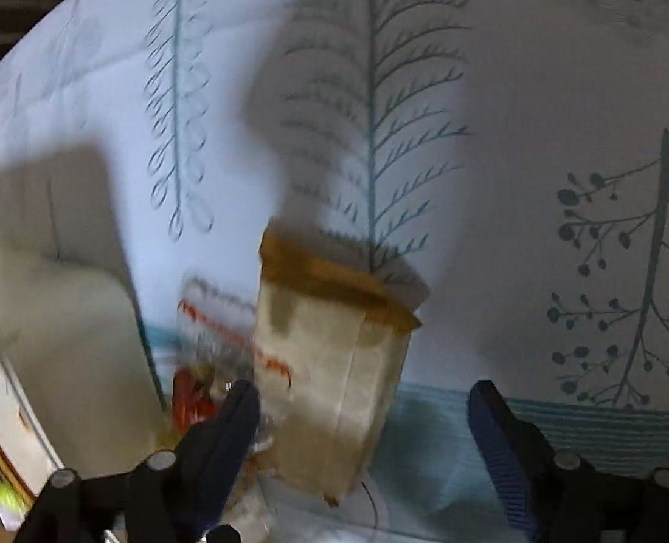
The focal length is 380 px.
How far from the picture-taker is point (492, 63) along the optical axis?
3.84 inches

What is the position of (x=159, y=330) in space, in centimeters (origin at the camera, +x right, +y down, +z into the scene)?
(-9.8, 3.1, 18.9)

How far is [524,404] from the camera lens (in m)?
0.131

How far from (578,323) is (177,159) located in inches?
6.88

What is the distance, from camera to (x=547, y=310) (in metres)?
0.117

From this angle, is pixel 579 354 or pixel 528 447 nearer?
pixel 528 447

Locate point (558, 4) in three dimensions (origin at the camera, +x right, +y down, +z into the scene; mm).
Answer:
(70, -89, 82)

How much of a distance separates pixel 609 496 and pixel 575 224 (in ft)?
0.280

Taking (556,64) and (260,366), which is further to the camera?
(260,366)

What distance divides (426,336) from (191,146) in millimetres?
123

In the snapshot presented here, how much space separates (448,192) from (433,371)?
0.070 m

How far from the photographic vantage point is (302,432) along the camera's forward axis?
0.151 m

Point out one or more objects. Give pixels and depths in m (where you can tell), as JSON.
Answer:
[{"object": "tablecloth", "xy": [544, 112], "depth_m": 0.097}, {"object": "red packet", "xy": [197, 392]}, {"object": "tan paper packet", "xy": [331, 361], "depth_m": 0.134}]

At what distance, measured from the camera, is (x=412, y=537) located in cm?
18.3

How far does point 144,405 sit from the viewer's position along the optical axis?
0.680 ft

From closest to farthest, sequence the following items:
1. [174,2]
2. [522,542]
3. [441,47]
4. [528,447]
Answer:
[528,447]
[441,47]
[174,2]
[522,542]

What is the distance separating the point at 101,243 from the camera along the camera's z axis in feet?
0.605

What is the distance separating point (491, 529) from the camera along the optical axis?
0.161 m
